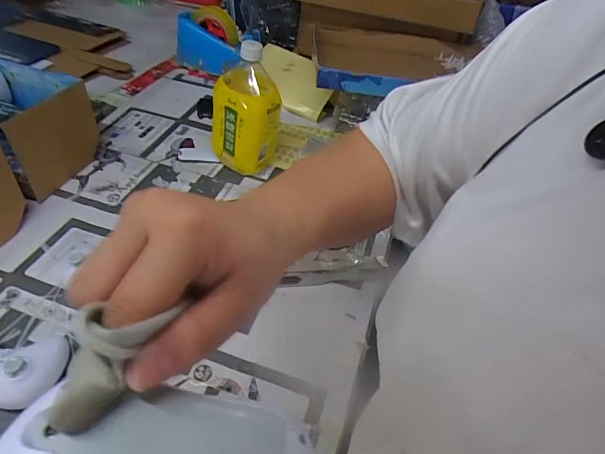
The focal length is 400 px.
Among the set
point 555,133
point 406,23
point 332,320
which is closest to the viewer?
point 555,133

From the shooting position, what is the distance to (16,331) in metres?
0.443

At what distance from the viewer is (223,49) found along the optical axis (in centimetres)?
87.0

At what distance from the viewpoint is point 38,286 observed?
0.486m

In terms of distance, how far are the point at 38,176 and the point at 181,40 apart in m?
0.443

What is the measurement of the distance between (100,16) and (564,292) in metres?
1.503

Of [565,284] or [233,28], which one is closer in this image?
[565,284]

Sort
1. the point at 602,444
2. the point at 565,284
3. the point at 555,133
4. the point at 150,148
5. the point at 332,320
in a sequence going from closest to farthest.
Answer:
the point at 602,444, the point at 565,284, the point at 555,133, the point at 332,320, the point at 150,148

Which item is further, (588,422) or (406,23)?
(406,23)

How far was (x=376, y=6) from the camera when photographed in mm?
762

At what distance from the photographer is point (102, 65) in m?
0.888

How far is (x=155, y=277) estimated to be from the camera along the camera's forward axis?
0.134m

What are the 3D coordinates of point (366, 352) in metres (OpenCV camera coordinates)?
(0.073, 0.142, 0.453)

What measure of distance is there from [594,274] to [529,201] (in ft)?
0.140

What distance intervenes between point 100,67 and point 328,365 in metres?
0.838

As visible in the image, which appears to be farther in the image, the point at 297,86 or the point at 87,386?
the point at 297,86

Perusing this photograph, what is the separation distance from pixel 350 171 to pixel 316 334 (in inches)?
9.88

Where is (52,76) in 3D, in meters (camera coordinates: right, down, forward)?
(-0.400, -0.241, 0.622)

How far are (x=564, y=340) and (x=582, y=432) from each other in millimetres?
28

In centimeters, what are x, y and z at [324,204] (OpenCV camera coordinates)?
(1.4, -1.3, 24.1)

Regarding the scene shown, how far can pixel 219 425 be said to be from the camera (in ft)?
0.462

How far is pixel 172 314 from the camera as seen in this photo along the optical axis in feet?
0.444

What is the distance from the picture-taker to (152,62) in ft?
3.177
